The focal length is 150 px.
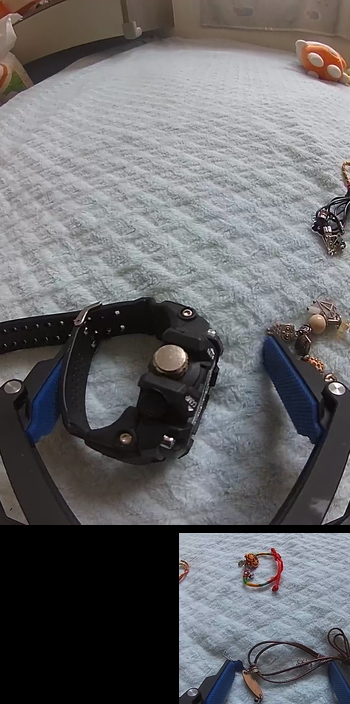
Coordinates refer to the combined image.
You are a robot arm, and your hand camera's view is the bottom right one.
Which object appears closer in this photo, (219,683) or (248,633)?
(219,683)

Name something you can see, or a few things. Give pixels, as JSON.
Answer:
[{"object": "brown cord necklace", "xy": [304, 666]}]

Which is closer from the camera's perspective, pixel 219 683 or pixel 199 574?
pixel 219 683

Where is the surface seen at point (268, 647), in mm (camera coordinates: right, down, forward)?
(3, 22, 114)

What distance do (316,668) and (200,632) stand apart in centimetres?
10.8

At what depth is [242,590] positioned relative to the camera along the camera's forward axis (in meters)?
0.155

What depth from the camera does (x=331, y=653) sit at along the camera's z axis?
10.5 centimetres

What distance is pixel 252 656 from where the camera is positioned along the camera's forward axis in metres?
0.113

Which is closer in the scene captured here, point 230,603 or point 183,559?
point 230,603

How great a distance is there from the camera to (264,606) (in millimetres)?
138

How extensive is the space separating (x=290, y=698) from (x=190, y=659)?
91mm

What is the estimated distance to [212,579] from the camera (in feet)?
0.574

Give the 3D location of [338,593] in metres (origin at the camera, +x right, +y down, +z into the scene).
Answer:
(0.074, -0.027, 0.135)

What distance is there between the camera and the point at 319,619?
122mm

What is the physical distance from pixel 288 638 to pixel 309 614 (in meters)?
0.030

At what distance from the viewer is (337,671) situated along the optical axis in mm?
87

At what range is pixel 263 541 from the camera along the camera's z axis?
21.2 cm

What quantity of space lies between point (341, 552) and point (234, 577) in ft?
0.488
